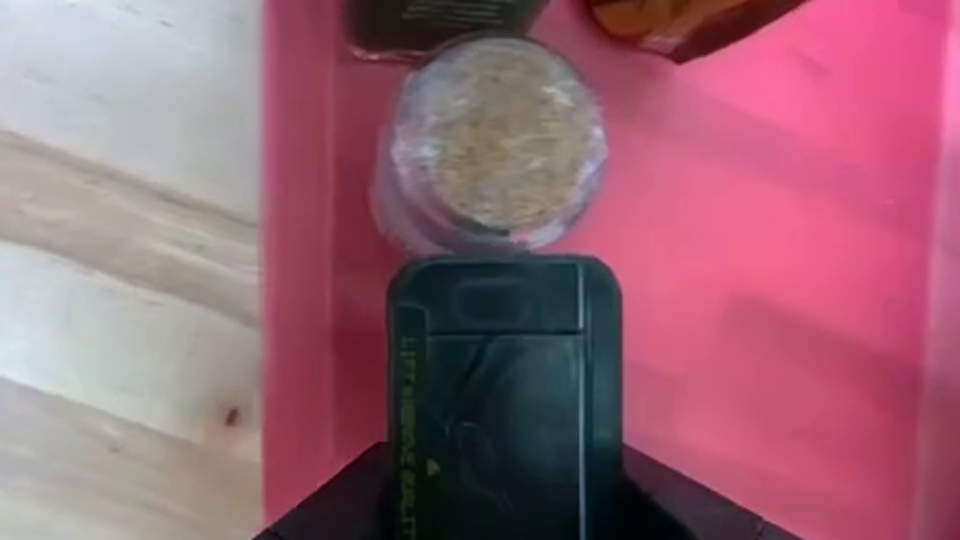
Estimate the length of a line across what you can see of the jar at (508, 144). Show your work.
Physical size ≈ 3.7 cm
Opposite edges: (379, 144), (606, 144)
Size in pixels = 606 − 379 = 227 px
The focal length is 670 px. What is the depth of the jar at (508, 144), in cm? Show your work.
Depth = focal length × physical size / size in pixels = 670 × 3.7 / 227 = 10.9 cm
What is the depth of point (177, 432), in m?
0.162
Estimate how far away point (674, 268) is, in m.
0.175
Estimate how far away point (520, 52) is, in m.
0.107
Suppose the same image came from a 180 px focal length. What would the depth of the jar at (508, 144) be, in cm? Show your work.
Depth = focal length × physical size / size in pixels = 180 × 3.7 / 227 = 2.9 cm
